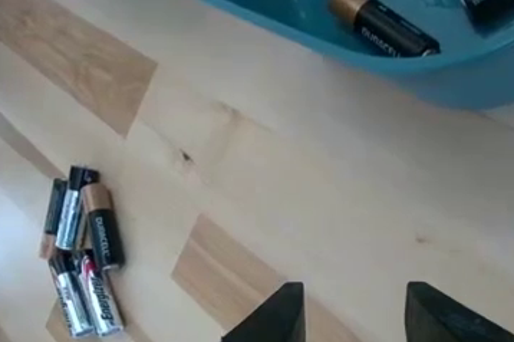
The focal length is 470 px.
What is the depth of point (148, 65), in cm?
25.9
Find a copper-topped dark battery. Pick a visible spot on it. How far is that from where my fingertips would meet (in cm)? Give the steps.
Where the fingertips would meet: pixel (351, 306), depth: about 10.9 cm
Copper-topped dark battery: pixel (382, 28), depth: about 17.1 cm
Ahead = object depth - fingertip depth = 17.1 - 10.9 = 6.2 cm
Right of the fingertips: about 1.7 cm
Down from the fingertips: about -9.1 cm
Total distance = sqrt(ahead^2 + right^2 + down^2) = sqrt(6.2^2 + 1.7^2 + (-9.1)^2) = 11.1 cm
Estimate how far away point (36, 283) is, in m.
0.300
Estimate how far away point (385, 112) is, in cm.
18.5
